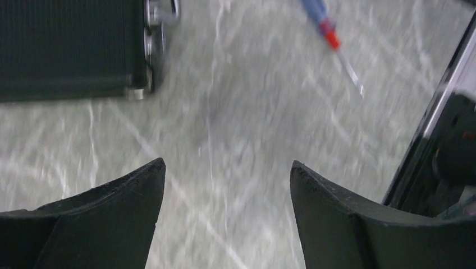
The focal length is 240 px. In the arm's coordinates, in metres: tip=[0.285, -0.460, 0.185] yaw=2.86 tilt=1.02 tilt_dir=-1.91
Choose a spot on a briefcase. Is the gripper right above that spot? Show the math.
Briefcase: pixel (83, 46)
Spot straight below the gripper: (219, 165)
Gap right in the picture ≈ -0.143 m
Gap up in the picture ≈ 0.118 m
Picture right, in the arm's axes = (cos(yaw), sin(yaw)) = (cos(2.86), sin(2.86)) = (-0.961, 0.278)
Picture up, in the arm's axes = (-sin(yaw), cos(yaw)) = (-0.278, -0.961)
Move = gap right × picture right + gap up × picture up = -0.143 × (-0.961, 0.278) + 0.118 × (-0.278, -0.961) = (0.105, -0.153) m
Target = tip + move = (0.285, -0.460) + (0.105, -0.153) = (0.390, -0.613) m
Distance to move = √(0.105² + (-0.153)²) = 0.186 m
Lined up (within 0.02 m)? 0.186 ≥ 0.02, so no
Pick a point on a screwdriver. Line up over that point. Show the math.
Screwdriver: pixel (326, 28)
Spot straight below the gripper: (219, 165)
Gap right in the picture ≈ 0.136 m
Gap up in the picture ≈ 0.183 m
Picture right, in the arm's axes = (cos(yaw), sin(yaw)) = (cos(2.86), sin(2.86)) = (-0.961, 0.278)
Picture up, in the arm's axes = (-sin(yaw), cos(yaw)) = (-0.278, -0.961)
Move = gap right × picture right + gap up × picture up = 0.136 × (-0.961, 0.278) + 0.183 × (-0.278, -0.961) = (-0.182, -0.138) m
Target = tip + move = (0.285, -0.460) + (-0.182, -0.138) = (0.103, -0.598) m
Distance to move = √((-0.182)² + (-0.138)²) = 0.228 m
Lined up to begin with (within 0.02 m)? 0.228 ≥ 0.02, so no
